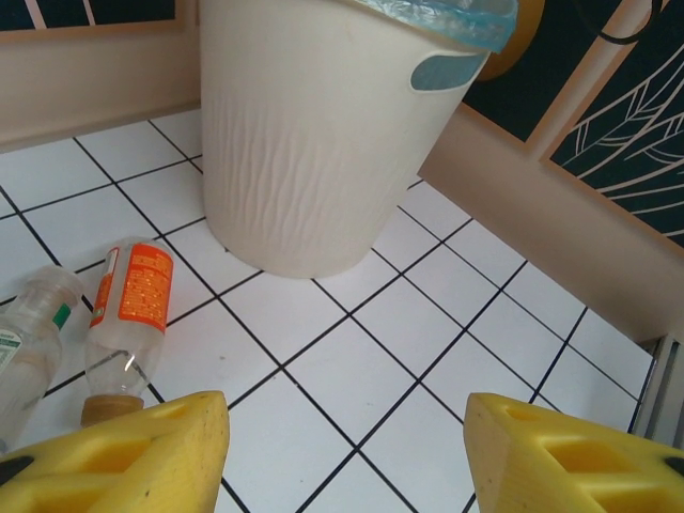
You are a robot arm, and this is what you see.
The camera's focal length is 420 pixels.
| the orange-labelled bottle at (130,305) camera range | 0.337 m |
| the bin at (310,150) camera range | 0.343 m |
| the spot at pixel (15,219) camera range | 0.427 m |
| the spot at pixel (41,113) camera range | 0.517 m |
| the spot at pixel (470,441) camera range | 0.090 m |
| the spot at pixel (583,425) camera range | 0.073 m |
